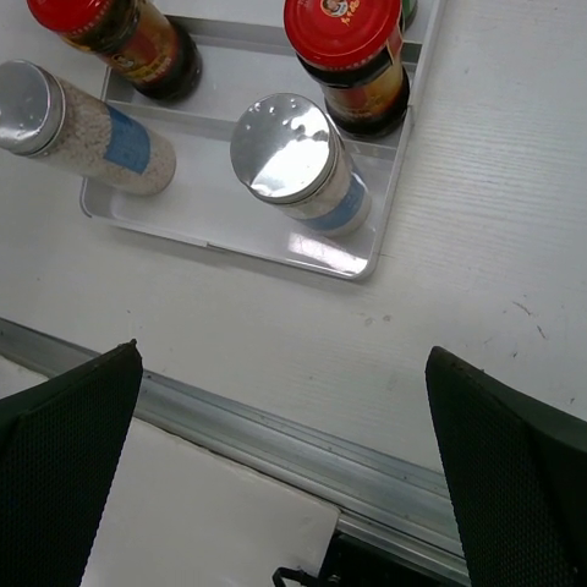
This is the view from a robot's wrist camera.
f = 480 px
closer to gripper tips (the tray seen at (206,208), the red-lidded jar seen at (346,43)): the red-lidded jar
